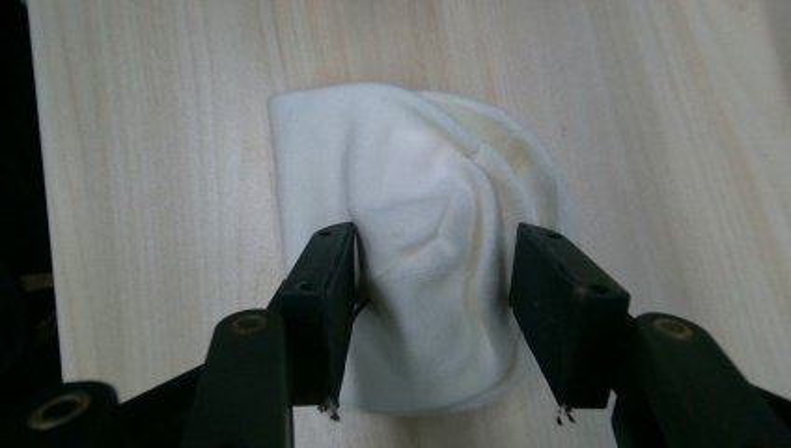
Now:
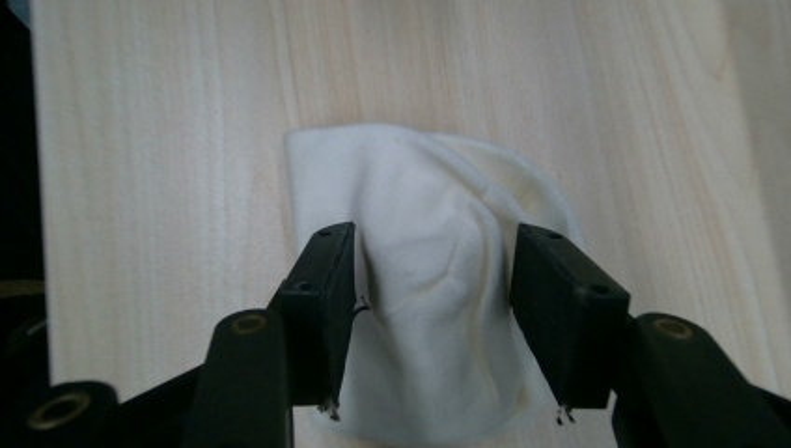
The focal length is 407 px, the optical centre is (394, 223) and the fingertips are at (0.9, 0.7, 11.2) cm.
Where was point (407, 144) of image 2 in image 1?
[395, 104]
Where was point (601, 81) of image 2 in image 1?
[606, 23]
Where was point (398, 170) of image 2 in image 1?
[386, 131]
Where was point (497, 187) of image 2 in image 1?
[488, 148]
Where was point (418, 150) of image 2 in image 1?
[406, 109]
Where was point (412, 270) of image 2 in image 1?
[400, 231]
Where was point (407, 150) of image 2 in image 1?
[395, 110]
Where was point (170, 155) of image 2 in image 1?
[162, 133]
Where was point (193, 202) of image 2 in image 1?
[186, 180]
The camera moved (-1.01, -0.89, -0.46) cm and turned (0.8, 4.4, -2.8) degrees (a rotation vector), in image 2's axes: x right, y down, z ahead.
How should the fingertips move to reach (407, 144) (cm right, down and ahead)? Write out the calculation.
Same point in image 1: (395, 104)
Lens distortion: small
Corrected for the turn = (395, 104) rotated by (-0.8, -4.4, 2.8) degrees = (369, 109)
Parallax in x = 369 - 407 = -38 px
Pixels from centre = 369 - 394 = -25 px
Depth = (focal length · move right - pixels from centre · move ahead) / parallax = (407 · (-1.01) - (-25) · (-0.46)) / (-38) = (-411.07 - 11.5) / (-38) = -422.57 / (-38) = 11.1 cm
Right of the camera = (x - centre x) · depth / focal length = (407 - 394) · 11.1 / 407 = 0.4 cm
Down from the camera = (y - centre y) · depth / focal length = (144 - 223) · 11.1 / 407 = -2.2 cm
From the fingertips = (right, down, depth) - fingertips = (0.4, -2.2, 11.1) - (0.9, 0.7, 11.2) = (-0.5, -2.9, -0.1) cm
Between the fingers? no
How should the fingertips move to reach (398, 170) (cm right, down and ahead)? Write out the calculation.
Same point in image 1: (386, 131)
Lens distortion: small
Corrected for the turn = (386, 131) rotated by (-0.8, -4.4, 2.8) degrees = (359, 136)
Parallax in x = 359 - 398 = -39 px
Pixels from centre = 359 - 394 = -35 px
Depth = (focal length · move right - pixels from centre · move ahead) / parallax = (407 · (-1.01) - (-35) · (-0.46)) / (-39) = (-411.07 - 16.1) / (-39) = -427.17 / (-39) = 11.0 cm
Right of the camera = (x - centre x) · depth / focal length = (398 - 394) · 11.0 / 407 = 0.1 cm
Down from the camera = (y - centre y) · depth / focal length = (170 - 223) · 11.0 / 407 = -1.4 cm
From the fingertips = (right, down, depth) - fingertips = (0.1, -1.4, 11.0) - (0.9, 0.7, 11.2) = (-0.8, -2.1, -0.2) cm
Between the fingers? no
